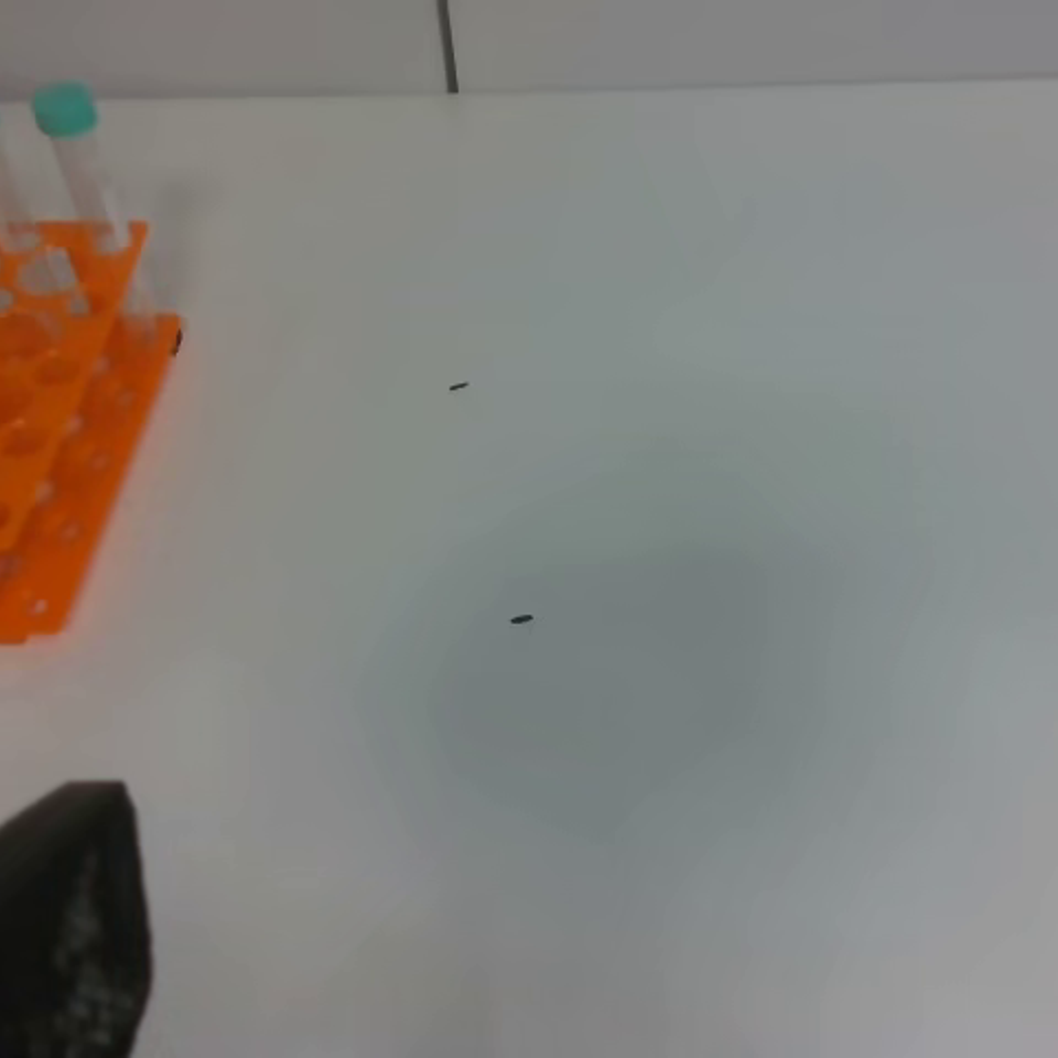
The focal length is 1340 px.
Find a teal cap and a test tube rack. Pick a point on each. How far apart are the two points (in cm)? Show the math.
Teal cap: pixel (62, 104), depth ≈ 50.4 cm
Test tube rack: pixel (23, 380), depth ≈ 48.5 cm
Gap in the image plane ≈ 10.5 cm
Depth gap = 50.4 − 48.5 = 1.9 cm
Straight-line distance = √(gap in the image plane² + depth gap²) = √(10.5² + 1.9²) = 10.7 cm
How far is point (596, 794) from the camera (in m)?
0.426
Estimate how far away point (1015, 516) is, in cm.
50.1
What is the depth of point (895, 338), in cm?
56.7
